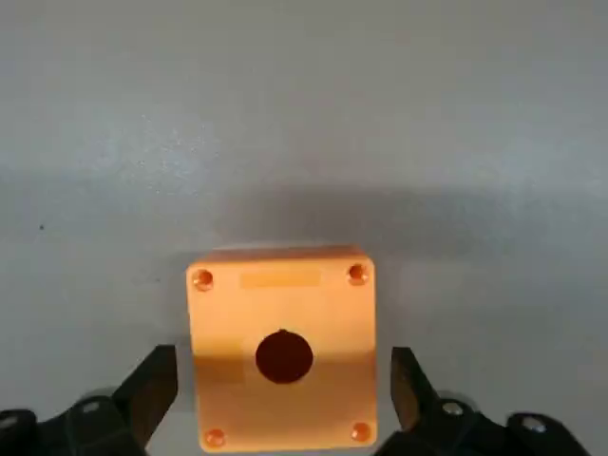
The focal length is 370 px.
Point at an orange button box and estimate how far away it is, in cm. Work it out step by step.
Pixel: (282, 313)
Edges: (192, 353), (375, 346)
Size in the image = sqrt((375 - 192)^2 + (353 - 346)^2) = 183 px
Actual size ≈ 7.1 cm
Distance from the camera = focal length * actual size / size in the image = 370 * 7.1 / 183 = 14.4 cm
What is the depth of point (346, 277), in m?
0.14
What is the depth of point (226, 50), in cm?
15.8
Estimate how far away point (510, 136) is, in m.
0.16
